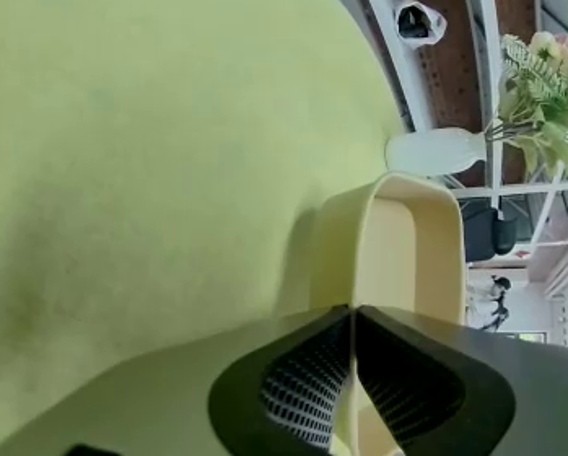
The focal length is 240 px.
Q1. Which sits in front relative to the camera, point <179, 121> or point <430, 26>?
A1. point <179, 121>

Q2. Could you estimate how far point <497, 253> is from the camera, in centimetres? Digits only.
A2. 141.8

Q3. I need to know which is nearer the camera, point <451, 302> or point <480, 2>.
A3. point <451, 302>

